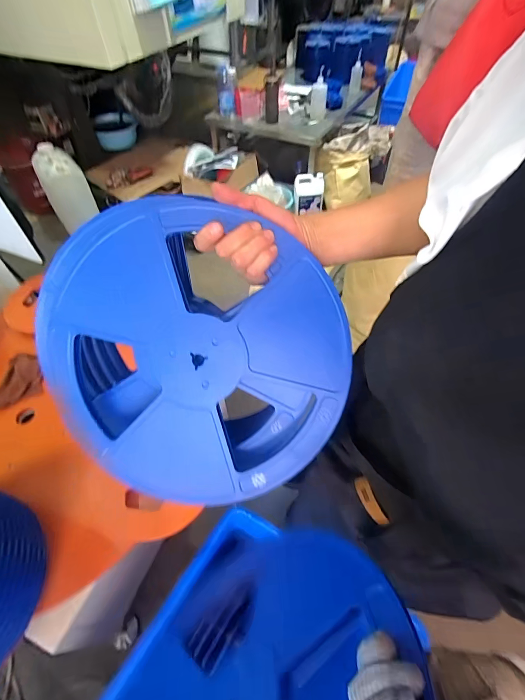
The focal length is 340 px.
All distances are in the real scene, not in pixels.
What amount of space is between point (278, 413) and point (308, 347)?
8.6cm

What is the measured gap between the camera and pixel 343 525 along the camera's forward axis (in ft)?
1.49

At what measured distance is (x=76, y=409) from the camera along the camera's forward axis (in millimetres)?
376

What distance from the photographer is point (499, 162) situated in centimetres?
20.9

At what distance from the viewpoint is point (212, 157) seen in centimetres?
209.7

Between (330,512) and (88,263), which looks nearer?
(88,263)

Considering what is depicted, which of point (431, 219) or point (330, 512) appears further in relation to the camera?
point (330, 512)

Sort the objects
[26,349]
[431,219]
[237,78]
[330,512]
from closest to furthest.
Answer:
[431,219] → [330,512] → [26,349] → [237,78]

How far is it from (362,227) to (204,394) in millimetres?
252

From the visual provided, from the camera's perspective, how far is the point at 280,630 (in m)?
0.29

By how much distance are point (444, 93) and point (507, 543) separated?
1.02m

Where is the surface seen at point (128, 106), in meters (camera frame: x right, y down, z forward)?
(-0.860, -1.567, 2.220)

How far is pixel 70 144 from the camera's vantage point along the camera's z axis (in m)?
2.08

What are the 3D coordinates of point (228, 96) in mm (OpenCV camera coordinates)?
(-204, -1549, 2102)

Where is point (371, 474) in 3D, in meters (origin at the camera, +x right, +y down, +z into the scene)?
(0.123, 0.141, 0.382)

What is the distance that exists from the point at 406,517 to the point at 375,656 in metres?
0.15

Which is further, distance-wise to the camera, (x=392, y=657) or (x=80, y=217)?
(x=80, y=217)

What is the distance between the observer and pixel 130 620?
3.264ft

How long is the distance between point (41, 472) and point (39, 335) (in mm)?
574

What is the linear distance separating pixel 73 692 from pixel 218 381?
1.12m

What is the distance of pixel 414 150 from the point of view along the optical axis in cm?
101.9

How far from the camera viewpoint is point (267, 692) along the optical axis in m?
0.27

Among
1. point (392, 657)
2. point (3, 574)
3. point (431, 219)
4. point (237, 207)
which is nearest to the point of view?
point (392, 657)
